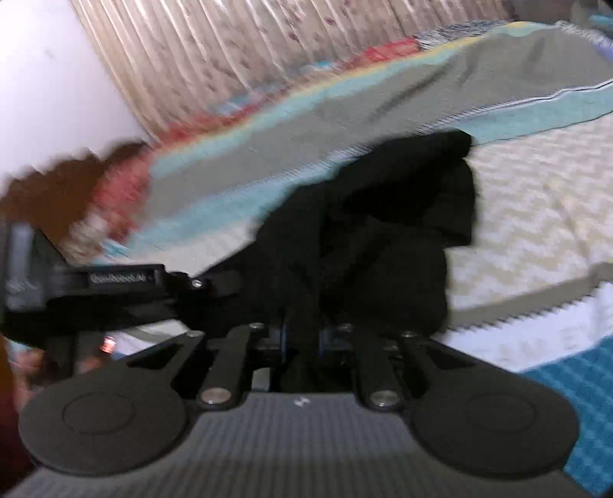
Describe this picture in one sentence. A gripper holds up a bunched piece of dark fabric over a bed with a striped, patterned cover, with a curtain in the background and another black device blurred at the left.
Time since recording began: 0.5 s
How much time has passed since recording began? 0.5 seconds have passed since recording began.
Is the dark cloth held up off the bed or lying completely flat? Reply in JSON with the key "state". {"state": "held up"}
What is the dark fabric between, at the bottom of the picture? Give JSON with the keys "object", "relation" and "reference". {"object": "dark fabric", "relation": "between", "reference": "gripper fingers"}
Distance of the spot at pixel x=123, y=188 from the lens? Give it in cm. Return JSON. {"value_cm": 91.5}
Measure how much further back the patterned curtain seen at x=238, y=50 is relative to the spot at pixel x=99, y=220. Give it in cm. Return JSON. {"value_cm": 20.1}
